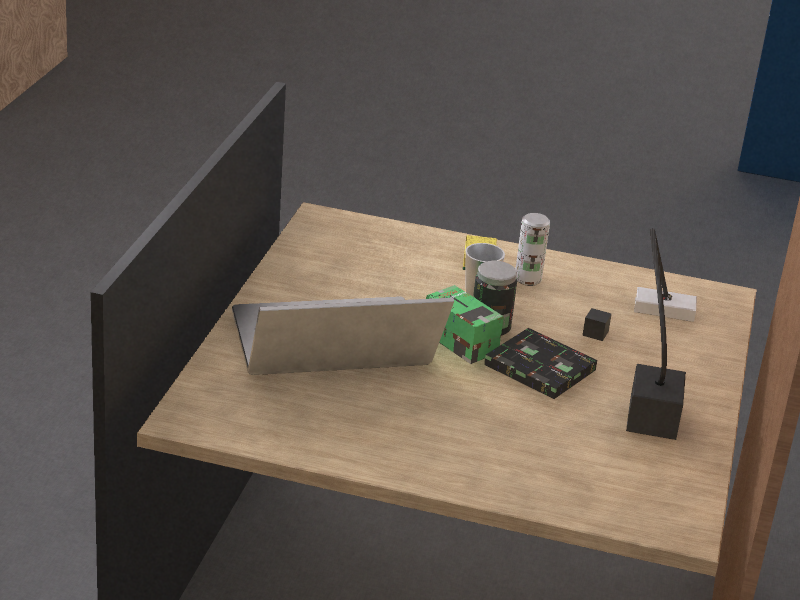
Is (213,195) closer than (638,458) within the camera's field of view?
No

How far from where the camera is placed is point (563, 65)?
5750mm

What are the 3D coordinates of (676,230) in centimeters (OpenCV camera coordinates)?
(81.1, -20.4, 470.5)

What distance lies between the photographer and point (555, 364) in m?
2.790

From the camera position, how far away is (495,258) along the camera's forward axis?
2.984m

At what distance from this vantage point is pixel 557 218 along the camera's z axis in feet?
15.458

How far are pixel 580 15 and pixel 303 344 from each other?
12.560 feet

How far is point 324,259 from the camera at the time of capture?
10.146 feet

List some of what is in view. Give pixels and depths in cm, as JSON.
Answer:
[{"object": "laptop", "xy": [340, 333], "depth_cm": 265.8}, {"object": "can", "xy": [532, 249], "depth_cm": 302.2}]

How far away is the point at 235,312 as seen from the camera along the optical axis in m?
2.875

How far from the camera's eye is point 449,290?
2872 millimetres

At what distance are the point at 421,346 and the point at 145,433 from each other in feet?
1.629

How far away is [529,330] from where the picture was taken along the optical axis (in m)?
2.881

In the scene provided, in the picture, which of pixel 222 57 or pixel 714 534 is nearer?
pixel 714 534

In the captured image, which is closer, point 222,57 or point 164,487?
point 164,487

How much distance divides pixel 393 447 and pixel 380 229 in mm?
742

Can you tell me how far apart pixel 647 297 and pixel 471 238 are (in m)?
0.372

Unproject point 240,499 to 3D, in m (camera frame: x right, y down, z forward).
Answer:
(-0.344, 0.430, 3.453)
